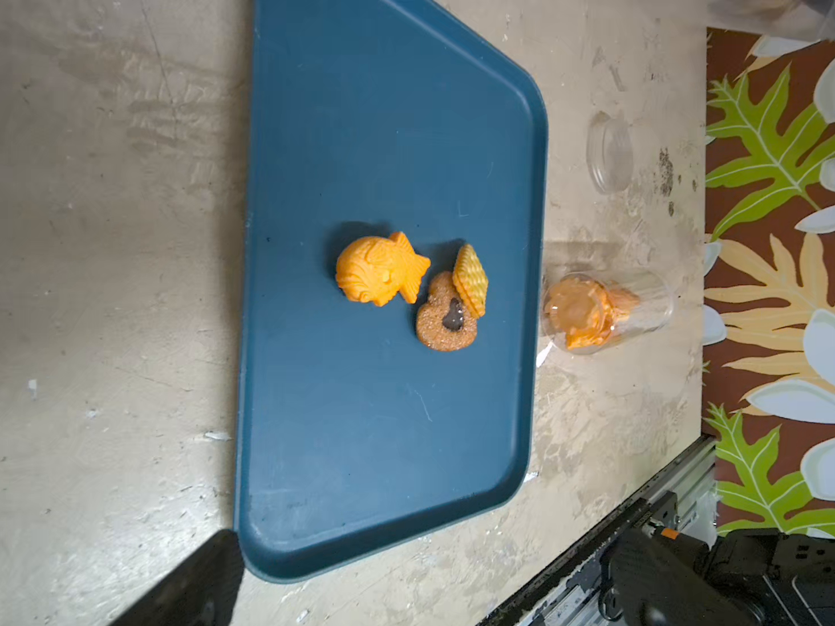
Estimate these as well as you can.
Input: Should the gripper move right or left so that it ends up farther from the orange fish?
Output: right
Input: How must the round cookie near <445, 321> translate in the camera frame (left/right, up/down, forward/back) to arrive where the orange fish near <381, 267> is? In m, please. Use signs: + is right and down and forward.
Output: (-0.036, -0.026, -0.041)
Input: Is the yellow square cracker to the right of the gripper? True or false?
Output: True
